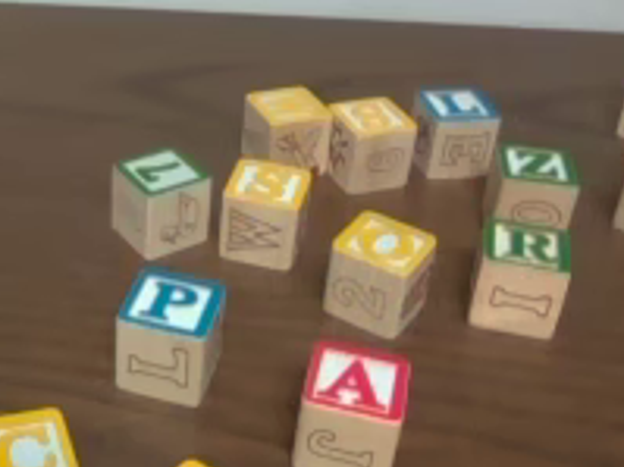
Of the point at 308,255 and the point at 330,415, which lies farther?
the point at 308,255

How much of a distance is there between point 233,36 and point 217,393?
292 mm

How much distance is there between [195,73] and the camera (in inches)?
21.37

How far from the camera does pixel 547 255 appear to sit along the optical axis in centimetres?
38.6

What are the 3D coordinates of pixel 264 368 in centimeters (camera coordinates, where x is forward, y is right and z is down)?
(36.1, -1.8, 4.7)

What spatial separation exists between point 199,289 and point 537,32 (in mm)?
358

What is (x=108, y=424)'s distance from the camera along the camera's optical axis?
329 mm

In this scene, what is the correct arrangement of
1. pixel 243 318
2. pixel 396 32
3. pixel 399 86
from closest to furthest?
pixel 243 318 → pixel 399 86 → pixel 396 32

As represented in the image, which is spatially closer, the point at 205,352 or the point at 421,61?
the point at 205,352

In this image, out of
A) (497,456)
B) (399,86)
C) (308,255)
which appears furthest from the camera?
(399,86)

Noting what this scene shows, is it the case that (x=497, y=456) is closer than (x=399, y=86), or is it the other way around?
(x=497, y=456)

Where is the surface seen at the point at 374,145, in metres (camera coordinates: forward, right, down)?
(0.449, 0.025, -0.038)

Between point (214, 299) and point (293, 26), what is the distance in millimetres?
303

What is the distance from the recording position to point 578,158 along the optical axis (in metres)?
0.510

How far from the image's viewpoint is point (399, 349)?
1.242 feet

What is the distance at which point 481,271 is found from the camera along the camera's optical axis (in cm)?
38.3

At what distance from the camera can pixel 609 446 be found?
353 millimetres

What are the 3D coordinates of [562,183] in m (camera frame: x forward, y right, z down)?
(0.428, 0.097, -0.020)

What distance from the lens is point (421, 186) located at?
471 millimetres

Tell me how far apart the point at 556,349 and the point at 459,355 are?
1.45 inches

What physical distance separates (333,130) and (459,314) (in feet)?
0.343

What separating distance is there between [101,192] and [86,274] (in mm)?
58

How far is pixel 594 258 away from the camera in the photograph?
441mm
